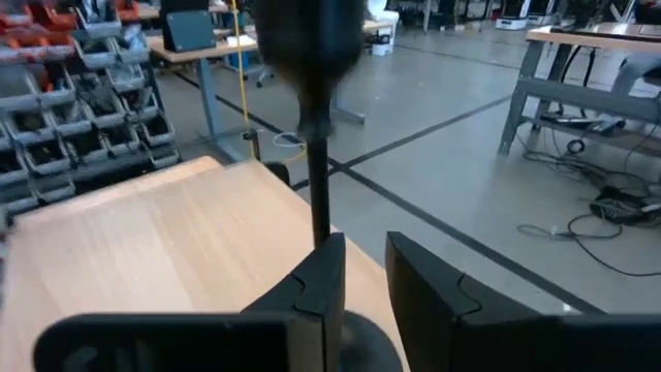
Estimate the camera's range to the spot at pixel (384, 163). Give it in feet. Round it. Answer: about 8 ft
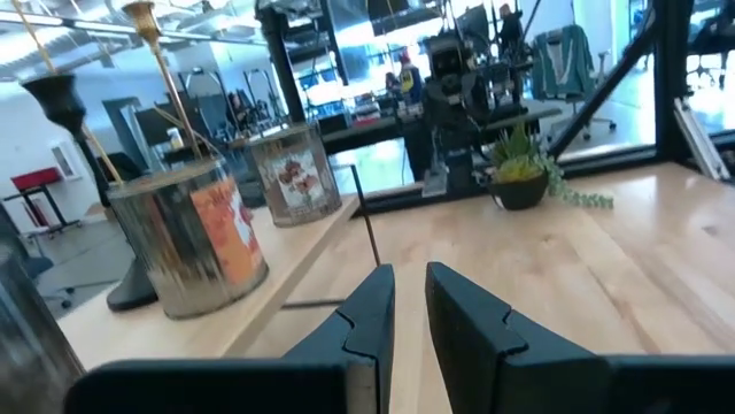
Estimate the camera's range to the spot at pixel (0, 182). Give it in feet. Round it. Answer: about 15 ft
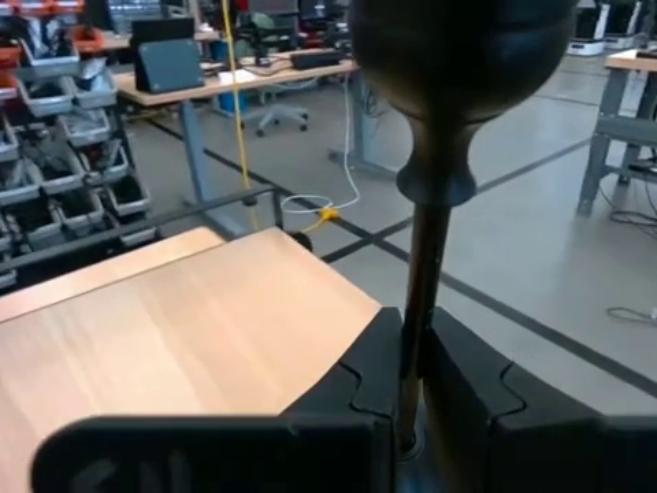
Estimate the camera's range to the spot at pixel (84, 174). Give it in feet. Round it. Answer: about 6 ft
